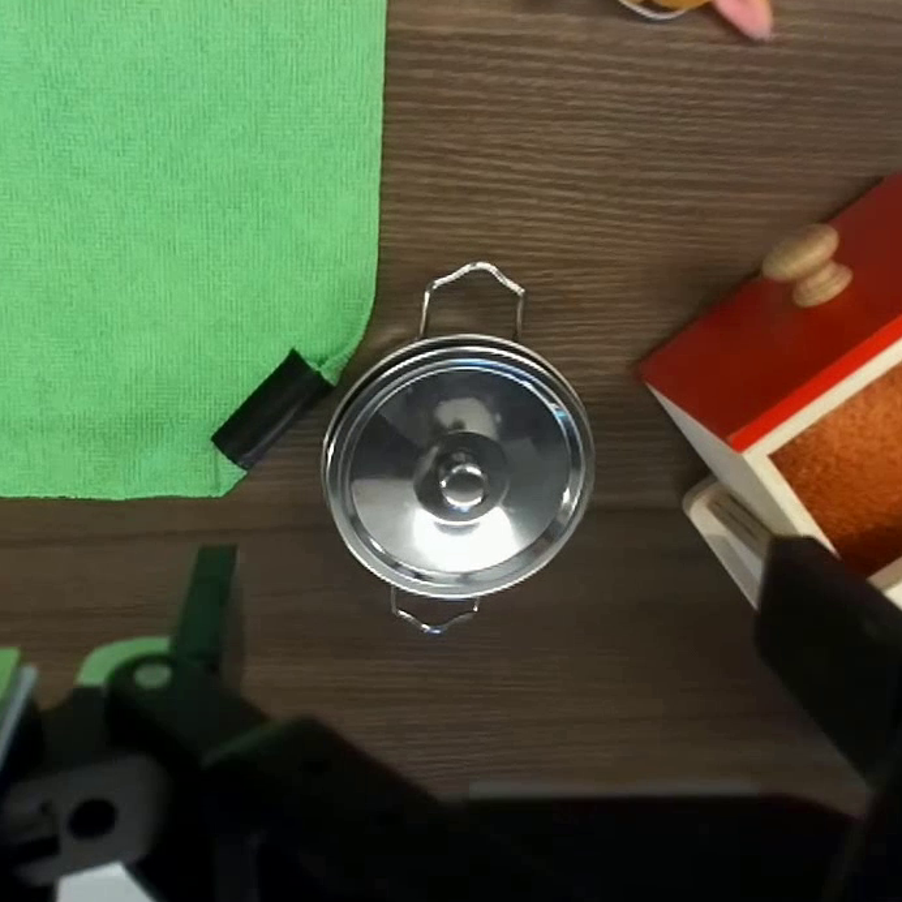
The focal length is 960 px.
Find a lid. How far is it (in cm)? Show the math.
Position in the image: (456, 467)
Edges: (339, 526), (580, 405)
Size in pixels = √((580 - 339)² + (526 - 405)²) = 270 px
Real size ≈ 10.0 cm
Distance = focal length · real size / size in pixels = 960 · 10.0 / 270 = 35.6 cm
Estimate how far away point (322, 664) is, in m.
0.42
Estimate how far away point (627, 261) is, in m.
0.37
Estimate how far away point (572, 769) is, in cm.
45.0
